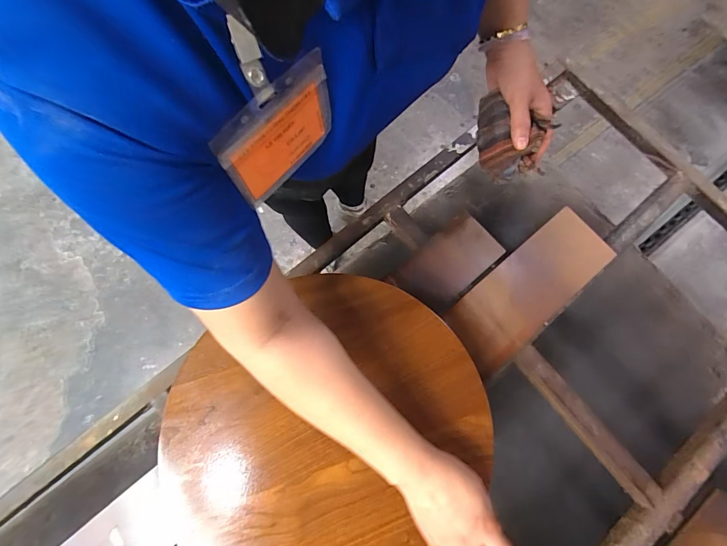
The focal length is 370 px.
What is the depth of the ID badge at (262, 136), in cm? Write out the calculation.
Edges: (223, 168), (324, 69)
Physical size ≈ 10.5 cm
Size in the image = √((324 - 223)² + (168 - 69)²) = 141 px
Depth = focal length × physical size / size in the image = 370 × 10.5 / 141 = 27.6 cm
